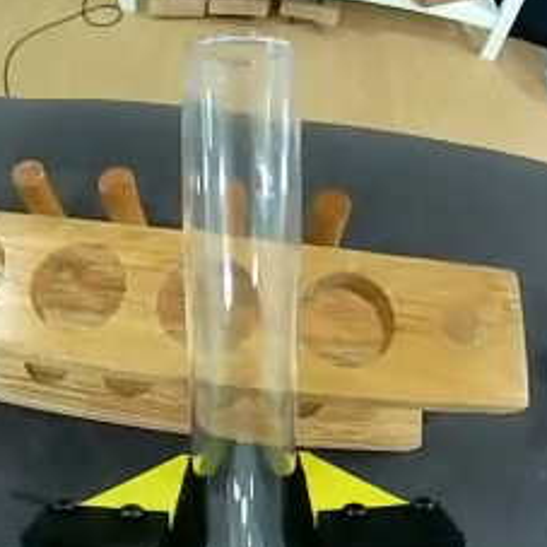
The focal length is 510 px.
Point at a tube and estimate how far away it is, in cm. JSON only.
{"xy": [237, 112], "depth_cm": 8.9}
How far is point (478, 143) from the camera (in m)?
1.245
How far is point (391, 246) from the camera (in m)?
0.215
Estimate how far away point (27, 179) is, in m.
0.132
